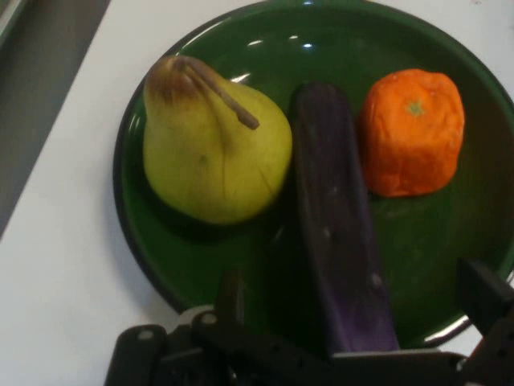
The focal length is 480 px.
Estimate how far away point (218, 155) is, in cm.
22.0
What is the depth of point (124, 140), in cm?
26.4
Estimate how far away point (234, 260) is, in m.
0.266
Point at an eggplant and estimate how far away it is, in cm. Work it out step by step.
Location: (340, 237)
Edges: (301, 226), (370, 212)
Size in the image = sqrt((370 - 301)^2 + (226 - 212)^2) = 70 px
True size: about 3.4 cm
Depth = focal length * true size / size in the image = 480 * 3.4 / 70 = 23.3 cm
